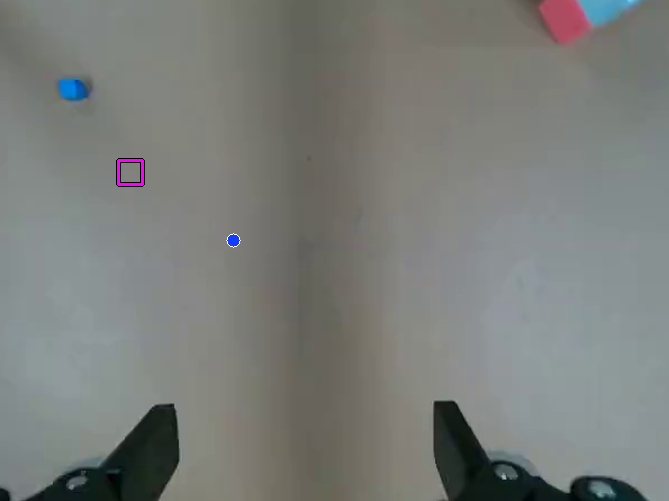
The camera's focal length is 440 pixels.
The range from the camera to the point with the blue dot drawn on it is 22.4 inches.
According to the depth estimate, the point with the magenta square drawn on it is 22.0 inches from the camera.
